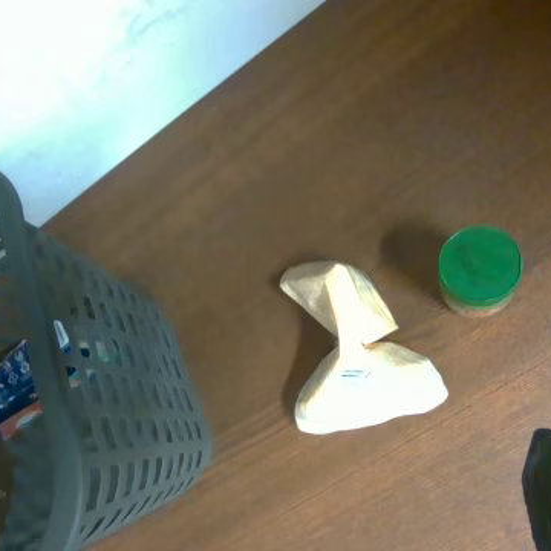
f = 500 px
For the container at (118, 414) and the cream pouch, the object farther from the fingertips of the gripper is the cream pouch.
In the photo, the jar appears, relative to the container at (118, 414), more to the right.
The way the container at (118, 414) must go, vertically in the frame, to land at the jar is up.
